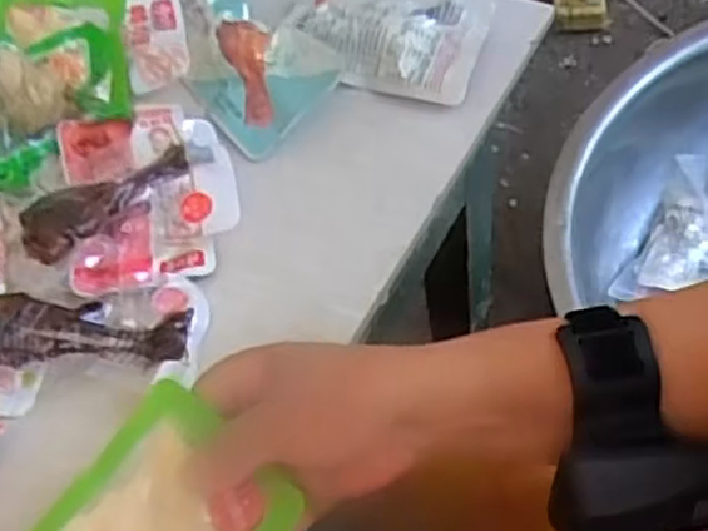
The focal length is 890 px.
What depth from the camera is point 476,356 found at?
1.140 feet

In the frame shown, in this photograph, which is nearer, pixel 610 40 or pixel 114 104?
pixel 114 104

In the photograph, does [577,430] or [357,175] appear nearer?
[577,430]

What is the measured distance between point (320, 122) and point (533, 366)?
0.26 metres

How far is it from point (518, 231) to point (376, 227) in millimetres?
613

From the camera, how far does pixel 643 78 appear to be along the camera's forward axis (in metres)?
0.94

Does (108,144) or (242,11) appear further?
(242,11)

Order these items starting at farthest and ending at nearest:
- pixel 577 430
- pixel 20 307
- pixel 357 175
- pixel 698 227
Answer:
pixel 698 227 → pixel 357 175 → pixel 20 307 → pixel 577 430

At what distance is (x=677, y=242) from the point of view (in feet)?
3.12

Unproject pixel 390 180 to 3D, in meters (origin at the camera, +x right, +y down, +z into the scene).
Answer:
(0.022, -0.049, 0.523)

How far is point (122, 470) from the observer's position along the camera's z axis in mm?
373

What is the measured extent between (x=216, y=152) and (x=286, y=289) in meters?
0.09

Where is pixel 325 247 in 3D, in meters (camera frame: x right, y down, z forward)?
(-0.015, -0.010, 0.497)

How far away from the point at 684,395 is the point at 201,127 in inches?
12.34

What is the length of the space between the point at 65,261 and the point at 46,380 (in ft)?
0.21

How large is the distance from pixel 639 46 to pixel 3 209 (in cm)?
99.7

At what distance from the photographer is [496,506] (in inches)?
18.27

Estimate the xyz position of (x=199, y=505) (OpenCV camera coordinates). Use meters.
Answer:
(-0.061, 0.097, 0.363)

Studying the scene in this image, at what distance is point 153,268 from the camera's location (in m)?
0.50

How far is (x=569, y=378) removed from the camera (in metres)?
0.34

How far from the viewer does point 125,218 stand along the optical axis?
0.50 metres

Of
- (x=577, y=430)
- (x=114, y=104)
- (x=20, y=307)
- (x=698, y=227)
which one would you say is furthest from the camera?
(x=698, y=227)

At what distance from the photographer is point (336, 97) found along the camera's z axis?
0.56 metres
